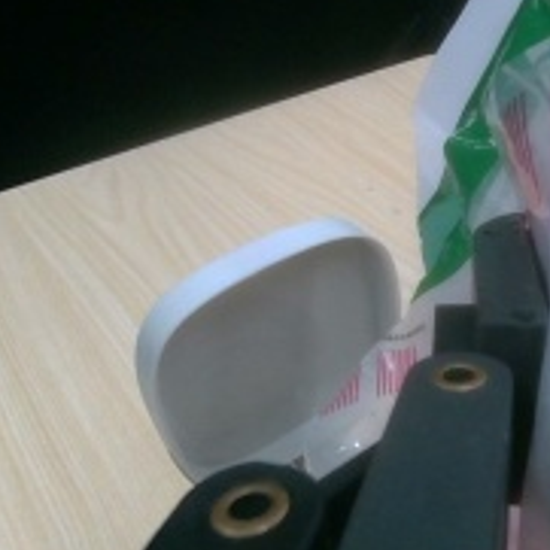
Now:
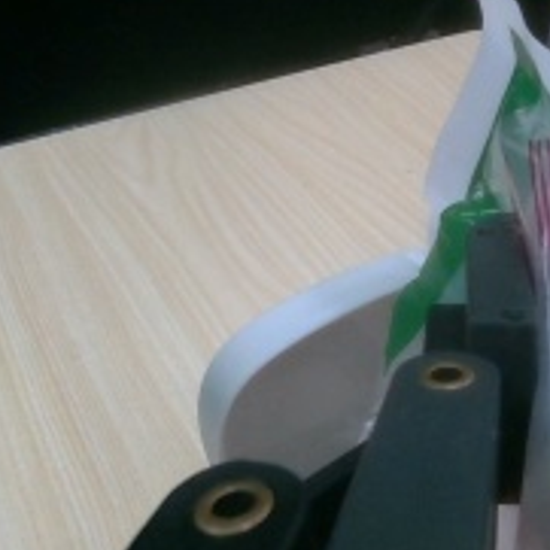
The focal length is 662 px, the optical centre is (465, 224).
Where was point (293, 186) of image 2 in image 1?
[257, 212]
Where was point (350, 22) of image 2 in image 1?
[316, 62]
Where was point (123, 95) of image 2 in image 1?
[98, 150]
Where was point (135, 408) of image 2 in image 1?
[111, 426]
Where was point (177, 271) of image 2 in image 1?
[149, 298]
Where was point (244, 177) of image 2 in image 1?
[210, 207]
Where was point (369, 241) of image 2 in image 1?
hidden
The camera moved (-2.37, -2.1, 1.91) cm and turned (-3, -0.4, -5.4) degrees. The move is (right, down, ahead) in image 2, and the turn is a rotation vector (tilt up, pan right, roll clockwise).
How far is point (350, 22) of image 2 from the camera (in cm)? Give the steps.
Same point in image 1: (316, 62)
Lens distortion: small
With the camera's turn undone = (316, 62) rotated by (3, 0.4, 5.4) degrees = (336, 12)
Disparity in x = 336 - 350 = -14 px
Pixels from centre = 336 - 465 = -129 px
Depth = (focal length · move right - pixels from centre · move ahead) / disparity = (662 · (-2.37) - (-129) · 1.91) / (-14) = (-1568.94 - (-246.39)) / (-14) = -1322.55 / (-14) = 94.5 cm
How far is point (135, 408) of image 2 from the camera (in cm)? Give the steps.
Same point in image 1: (111, 426)
Lens distortion: small
With the camera's turn undone = (111, 426) rotated by (3, 0.4, 5.4) degrees = (106, 355)
Disparity in y = 355 - 408 = -53 px
Pixels from centre = 355 - 224 = 131 px
Depth = (focal length · move down - pixels from centre · move ahead) / disparity = (662 · (-2.1) - 131 · 1.91) / (-53) = (-1390.2 - 250.21) / (-53) = -1640.41 / (-53) = 31.0 cm
